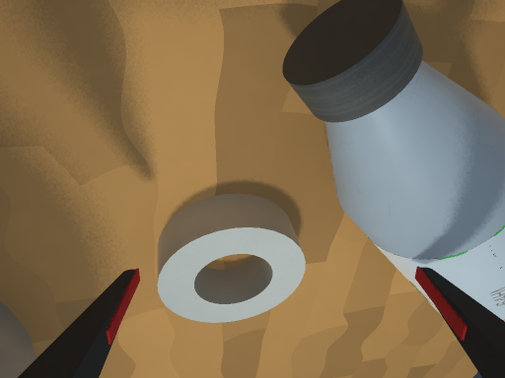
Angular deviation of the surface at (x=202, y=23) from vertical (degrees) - 90 deg
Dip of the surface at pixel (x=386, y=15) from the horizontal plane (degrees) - 90 deg
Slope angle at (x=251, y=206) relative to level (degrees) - 90 deg
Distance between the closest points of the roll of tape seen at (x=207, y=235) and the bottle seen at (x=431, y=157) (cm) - 2.4 centimeters
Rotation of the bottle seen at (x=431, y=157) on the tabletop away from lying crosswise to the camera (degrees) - 52 deg
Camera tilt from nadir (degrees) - 41 deg
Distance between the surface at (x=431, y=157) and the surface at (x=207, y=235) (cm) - 7.5 centimeters
